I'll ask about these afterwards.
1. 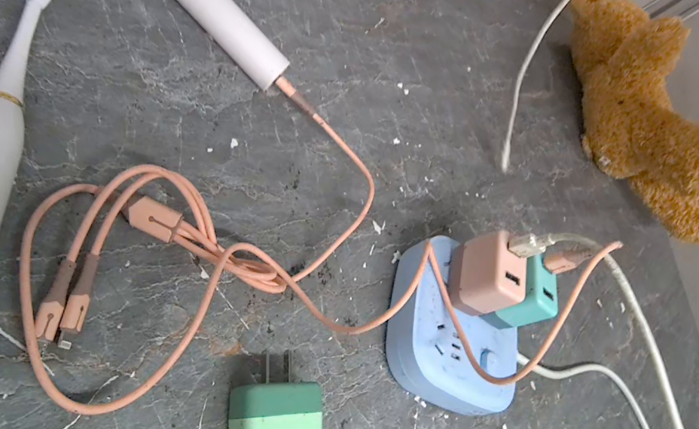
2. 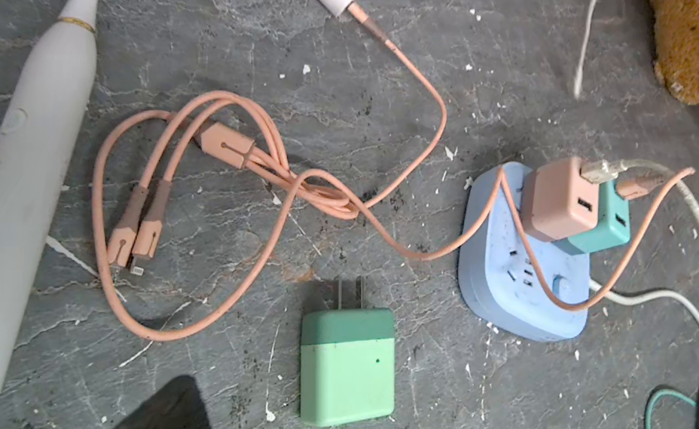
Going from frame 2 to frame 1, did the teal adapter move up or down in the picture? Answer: down
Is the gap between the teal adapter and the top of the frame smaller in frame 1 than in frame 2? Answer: no
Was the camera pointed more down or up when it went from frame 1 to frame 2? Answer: down
